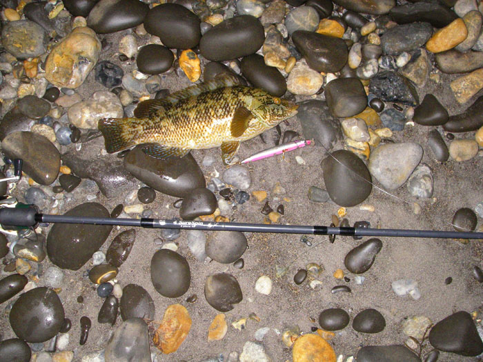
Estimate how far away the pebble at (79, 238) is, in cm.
85.4
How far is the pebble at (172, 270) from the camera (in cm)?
87.3
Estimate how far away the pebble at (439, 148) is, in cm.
92.8
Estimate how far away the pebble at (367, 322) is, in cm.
85.6
